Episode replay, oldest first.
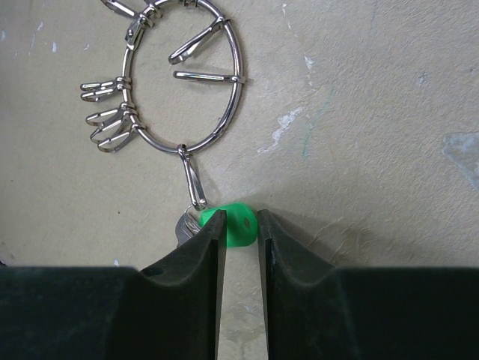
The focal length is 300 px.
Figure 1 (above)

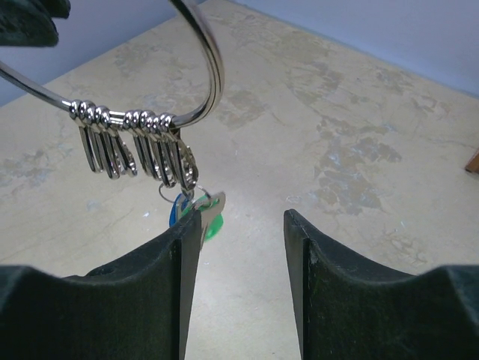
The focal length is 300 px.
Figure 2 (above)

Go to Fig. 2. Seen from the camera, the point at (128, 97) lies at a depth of 531 millimetres.
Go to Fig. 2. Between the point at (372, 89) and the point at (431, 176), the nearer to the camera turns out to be the point at (431, 176).
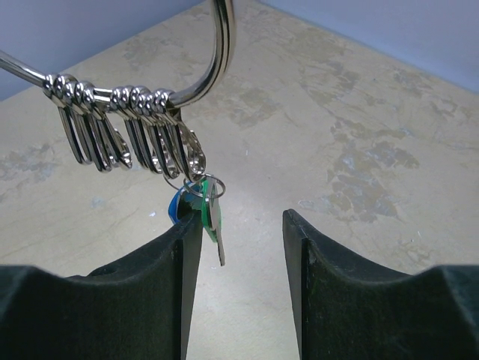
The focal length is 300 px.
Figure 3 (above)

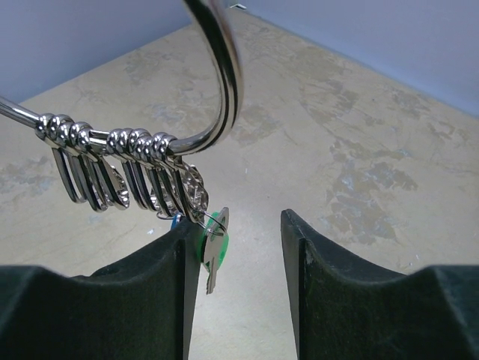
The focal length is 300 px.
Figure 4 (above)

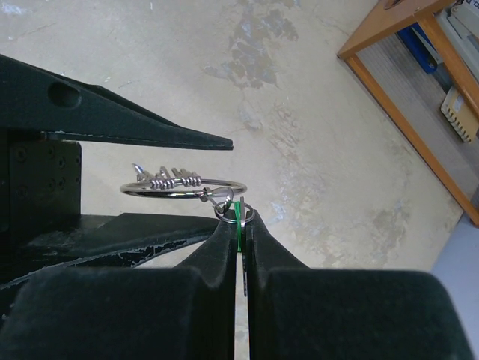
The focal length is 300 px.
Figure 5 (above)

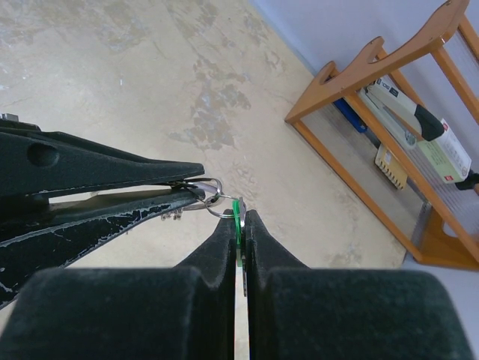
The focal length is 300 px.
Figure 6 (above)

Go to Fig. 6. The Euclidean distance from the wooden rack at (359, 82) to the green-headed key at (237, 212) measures 372 millimetres.
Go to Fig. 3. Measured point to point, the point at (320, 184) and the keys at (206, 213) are 264 millimetres apart.
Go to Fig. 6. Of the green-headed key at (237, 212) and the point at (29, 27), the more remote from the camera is the point at (29, 27).
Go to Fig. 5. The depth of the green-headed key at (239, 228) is 115 millimetres.
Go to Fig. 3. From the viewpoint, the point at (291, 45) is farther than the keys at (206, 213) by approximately 421 millimetres.
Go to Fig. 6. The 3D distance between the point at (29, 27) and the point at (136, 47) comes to 142 millimetres.
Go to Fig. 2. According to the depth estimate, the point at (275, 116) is 467 millimetres from the camera.
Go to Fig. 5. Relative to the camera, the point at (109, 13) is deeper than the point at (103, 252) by 267 millimetres.
